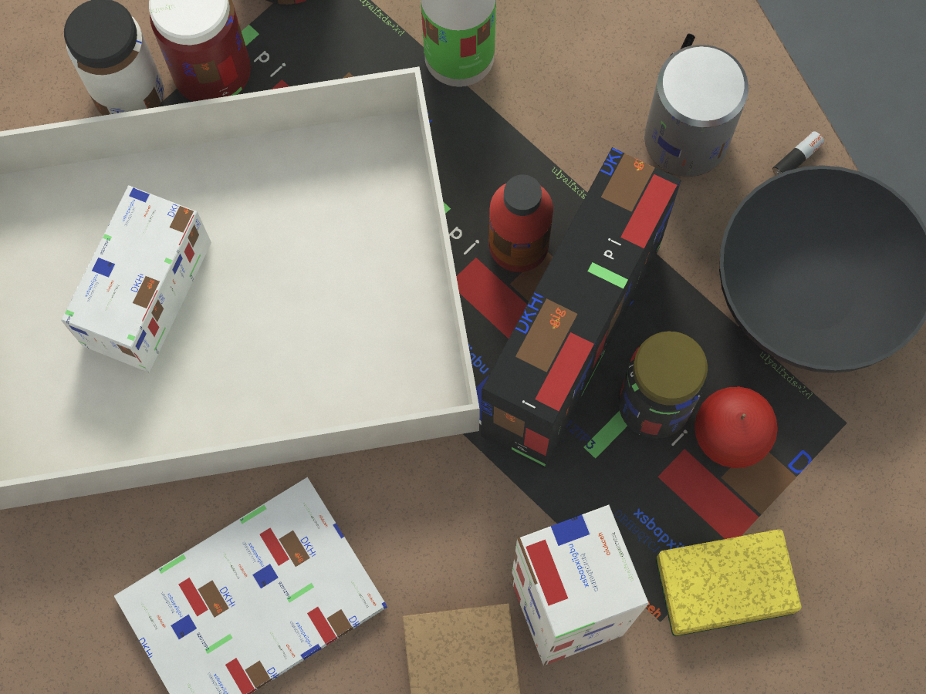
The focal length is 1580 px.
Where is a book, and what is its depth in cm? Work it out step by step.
Position in the image: (251, 598)
Opposite edges: (152, 663), (347, 543)
Size in the image = √((347 - 152)² + (663 - 543)²) = 229 px
Actual size ≈ 17.9 cm
Distance = focal length × actual size / size in the image = 1580 × 17.9 / 229 = 123.5 cm
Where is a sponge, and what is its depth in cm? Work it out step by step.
Position in the image: (728, 582)
Opposite edges: (663, 594), (792, 570)
Size in the image = √((792 - 663)² + (594 - 570)²) = 131 px
Actual size ≈ 10.3 cm
Distance = focal length × actual size / size in the image = 1580 × 10.3 / 131 = 124.2 cm
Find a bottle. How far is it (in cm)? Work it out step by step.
Position in the image: (520, 224)
Opposite edges: (489, 223), (551, 223)
Size in the image = 551 - 489 = 62 px
Actual size ≈ 5.0 cm
Distance = focal length × actual size / size in the image = 1580 × 5.0 / 62 = 127.4 cm
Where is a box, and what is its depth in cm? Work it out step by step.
Position in the image: (576, 308)
Opposite edges: (503, 447), (650, 165)
Size in the image = √((650 - 503)² + (447 - 165)²) = 318 px
Actual size ≈ 25.8 cm
Distance = focal length × actual size / size in the image = 1580 × 25.8 / 318 = 128.2 cm
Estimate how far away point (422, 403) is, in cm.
131.6
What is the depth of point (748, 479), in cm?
129.8
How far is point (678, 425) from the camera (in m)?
1.275
